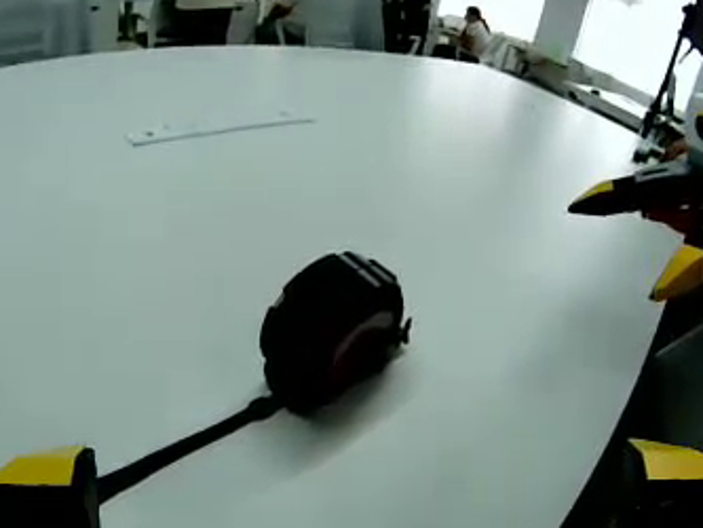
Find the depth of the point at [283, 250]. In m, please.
0.390
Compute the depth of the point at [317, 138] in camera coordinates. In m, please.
0.628
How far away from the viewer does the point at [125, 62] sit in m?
0.824
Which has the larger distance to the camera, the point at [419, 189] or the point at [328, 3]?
point at [328, 3]
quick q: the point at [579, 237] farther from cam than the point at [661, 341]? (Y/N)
Y
